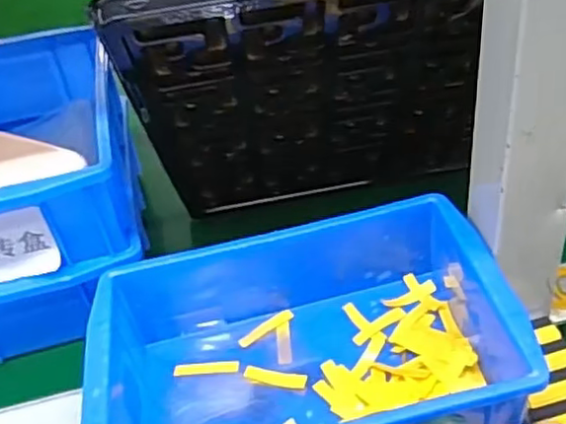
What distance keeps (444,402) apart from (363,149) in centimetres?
21.2

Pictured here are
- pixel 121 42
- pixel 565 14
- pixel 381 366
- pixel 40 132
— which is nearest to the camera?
pixel 565 14

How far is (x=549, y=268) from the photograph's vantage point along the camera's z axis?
351 mm

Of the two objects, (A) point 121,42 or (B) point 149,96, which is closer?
(A) point 121,42

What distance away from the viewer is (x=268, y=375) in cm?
36.8

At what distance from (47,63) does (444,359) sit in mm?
351

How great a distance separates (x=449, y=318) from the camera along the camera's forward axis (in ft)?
1.223

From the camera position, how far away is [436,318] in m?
0.376

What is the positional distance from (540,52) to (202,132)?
7.83 inches

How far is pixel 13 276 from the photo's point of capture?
1.238 ft

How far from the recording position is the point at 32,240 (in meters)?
0.367

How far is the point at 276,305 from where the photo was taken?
0.403m

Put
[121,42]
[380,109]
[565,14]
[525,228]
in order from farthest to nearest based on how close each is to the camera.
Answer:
[380,109], [525,228], [121,42], [565,14]

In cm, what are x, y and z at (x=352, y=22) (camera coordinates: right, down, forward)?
(3.3, -9.0, 30.9)

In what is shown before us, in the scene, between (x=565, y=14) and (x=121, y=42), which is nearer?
(x=565, y=14)

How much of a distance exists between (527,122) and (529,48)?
3.7 centimetres

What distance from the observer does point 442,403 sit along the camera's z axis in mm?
278

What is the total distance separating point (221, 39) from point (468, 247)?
161mm

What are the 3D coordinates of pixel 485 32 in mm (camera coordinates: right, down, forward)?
(92, -82, 292)

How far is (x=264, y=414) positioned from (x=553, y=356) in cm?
15.5

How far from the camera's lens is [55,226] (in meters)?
0.363

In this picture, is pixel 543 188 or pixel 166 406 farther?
pixel 166 406

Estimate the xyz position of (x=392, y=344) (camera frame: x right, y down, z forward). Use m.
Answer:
(0.061, 0.073, 0.368)
